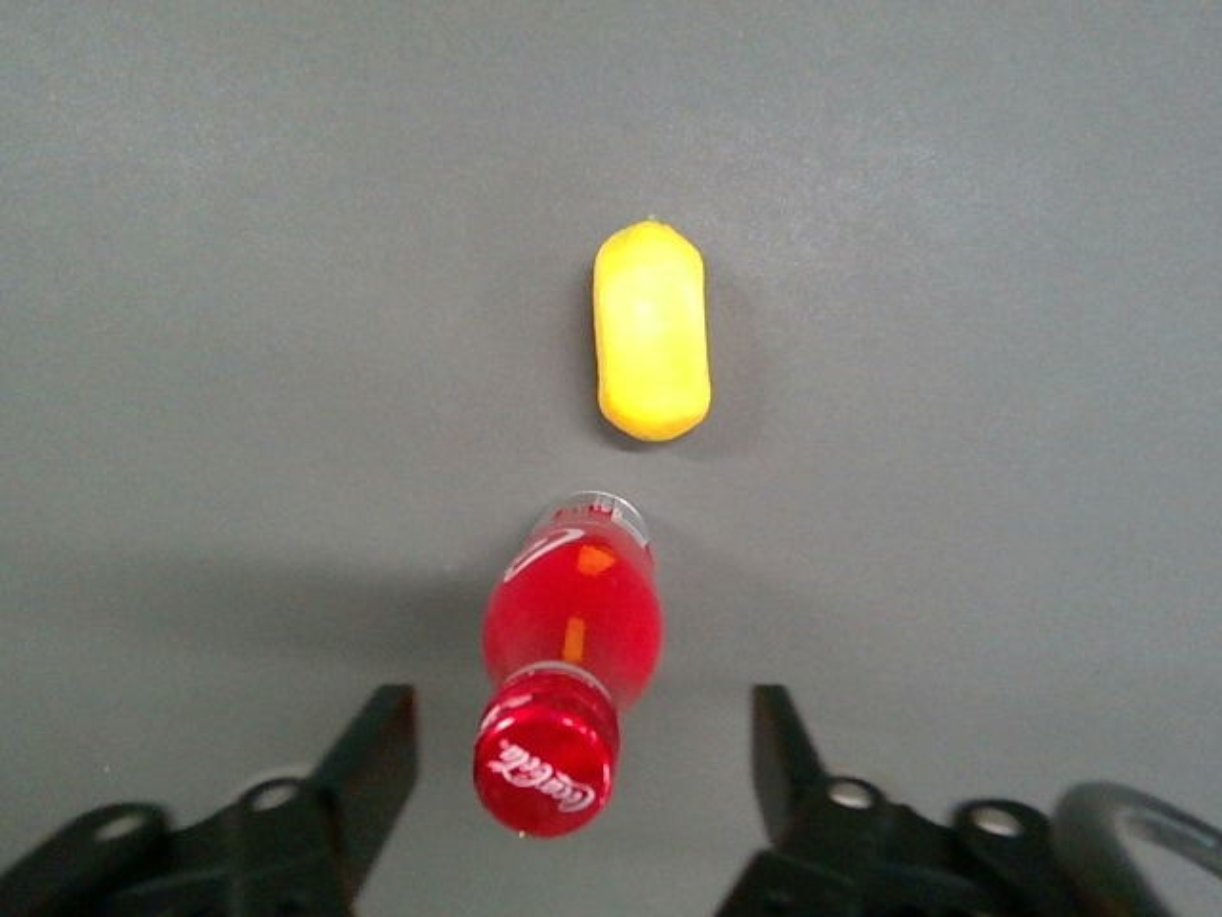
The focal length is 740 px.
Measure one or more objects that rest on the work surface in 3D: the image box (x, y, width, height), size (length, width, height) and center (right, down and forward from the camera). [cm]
1. red Coca-Cola bottle: [474, 491, 189, 346]; [4.4, 3.9, 19.0]; [-0.9, 4.0, 22.6] cm

